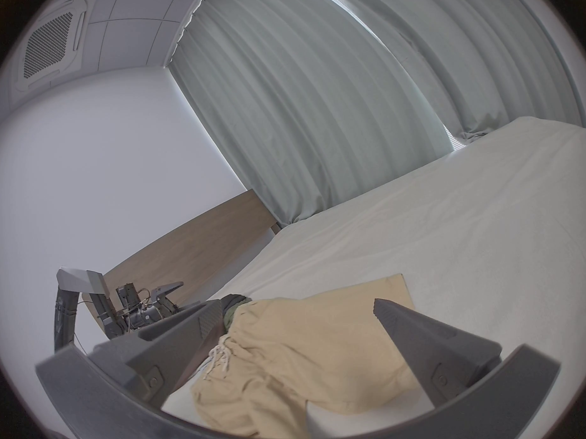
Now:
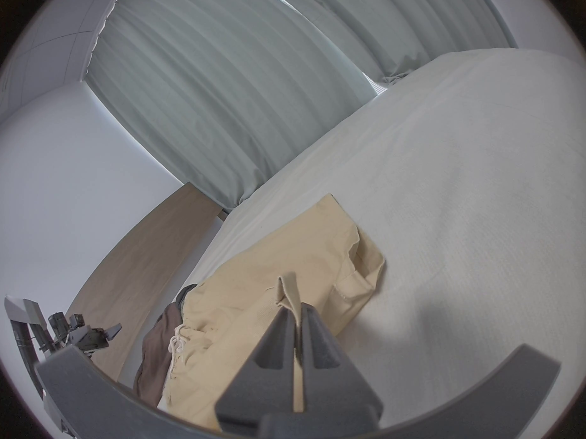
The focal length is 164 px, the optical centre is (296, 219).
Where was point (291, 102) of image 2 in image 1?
[368, 140]
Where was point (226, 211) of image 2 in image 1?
[280, 225]
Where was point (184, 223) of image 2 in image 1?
[239, 227]
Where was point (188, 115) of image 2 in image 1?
[265, 129]
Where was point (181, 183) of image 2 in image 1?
[245, 188]
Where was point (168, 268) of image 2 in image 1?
[214, 265]
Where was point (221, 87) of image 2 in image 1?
[302, 111]
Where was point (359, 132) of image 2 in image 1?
[434, 199]
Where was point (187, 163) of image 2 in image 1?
[254, 172]
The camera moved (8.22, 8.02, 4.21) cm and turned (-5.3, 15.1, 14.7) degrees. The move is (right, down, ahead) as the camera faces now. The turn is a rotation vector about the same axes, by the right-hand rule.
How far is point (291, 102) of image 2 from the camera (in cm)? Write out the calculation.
Match in image 1: (368, 140)
Lens distortion: too large to triangulate
Estimated depth ≈ 85.3 cm
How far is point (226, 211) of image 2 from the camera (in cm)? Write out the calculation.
Match in image 1: (280, 225)
Lens distortion: small
Corrected for the turn = (280, 225) rotated by (5.3, -15.1, -14.7) degrees = (235, 220)
Disparity in x = 235 - 226 = 9 px, too small to triangulate
Estimated depth ≈ 139.2 cm
